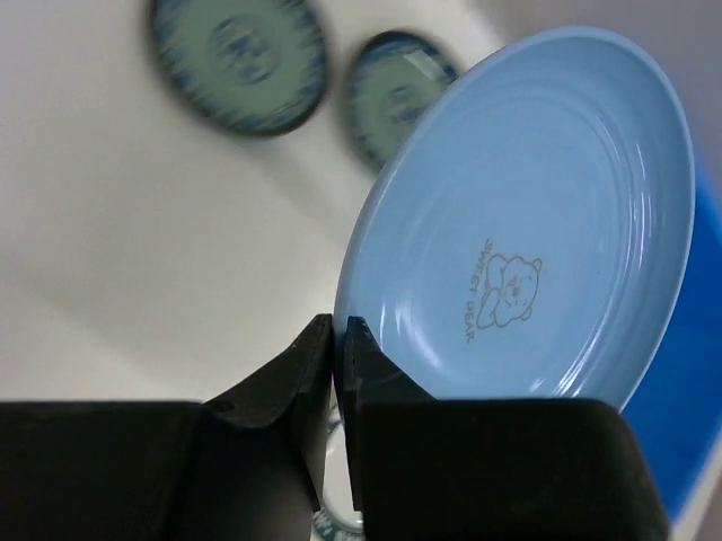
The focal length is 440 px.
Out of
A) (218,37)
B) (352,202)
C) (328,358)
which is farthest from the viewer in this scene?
(352,202)

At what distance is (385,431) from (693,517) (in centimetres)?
95.1

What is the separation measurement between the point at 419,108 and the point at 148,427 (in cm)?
44.6

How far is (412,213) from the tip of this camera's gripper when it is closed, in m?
0.044

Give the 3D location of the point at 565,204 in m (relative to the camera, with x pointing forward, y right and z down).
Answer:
(0.185, 0.085, -0.031)

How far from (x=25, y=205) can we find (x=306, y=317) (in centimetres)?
22.3

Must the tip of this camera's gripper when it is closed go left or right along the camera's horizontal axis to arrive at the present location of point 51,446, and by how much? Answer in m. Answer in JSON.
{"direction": "left", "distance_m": 0.017}

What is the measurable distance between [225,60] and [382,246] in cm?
29.0

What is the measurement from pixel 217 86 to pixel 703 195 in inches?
19.68

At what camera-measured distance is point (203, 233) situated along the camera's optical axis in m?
0.355

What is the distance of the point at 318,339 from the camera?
0.383 feet

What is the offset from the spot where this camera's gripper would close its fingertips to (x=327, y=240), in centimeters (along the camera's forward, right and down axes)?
(25.4, -2.7, -4.9)

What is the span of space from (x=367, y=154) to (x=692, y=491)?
49.4 cm

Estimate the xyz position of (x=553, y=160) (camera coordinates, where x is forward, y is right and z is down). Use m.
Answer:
(0.174, 0.075, -0.046)

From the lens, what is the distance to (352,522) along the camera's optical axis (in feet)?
1.383

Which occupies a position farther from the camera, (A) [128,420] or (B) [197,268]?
(B) [197,268]

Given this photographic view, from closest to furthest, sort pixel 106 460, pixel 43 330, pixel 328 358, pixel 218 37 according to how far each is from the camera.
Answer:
pixel 106 460 < pixel 328 358 < pixel 43 330 < pixel 218 37

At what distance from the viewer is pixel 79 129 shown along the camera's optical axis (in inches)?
12.39

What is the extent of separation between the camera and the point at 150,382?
0.342 meters

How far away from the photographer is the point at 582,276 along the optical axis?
0.662 feet

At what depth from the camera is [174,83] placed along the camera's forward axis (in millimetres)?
335

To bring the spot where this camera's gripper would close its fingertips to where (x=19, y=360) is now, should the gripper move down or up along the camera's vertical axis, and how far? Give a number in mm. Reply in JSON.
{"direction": "down", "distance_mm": 42}

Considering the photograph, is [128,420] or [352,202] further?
[352,202]

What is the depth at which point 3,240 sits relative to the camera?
0.298 meters

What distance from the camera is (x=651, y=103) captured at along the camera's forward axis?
175 mm

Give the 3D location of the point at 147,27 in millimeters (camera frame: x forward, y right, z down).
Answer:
(329, -163, -188)

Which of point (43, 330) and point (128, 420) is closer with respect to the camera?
point (128, 420)
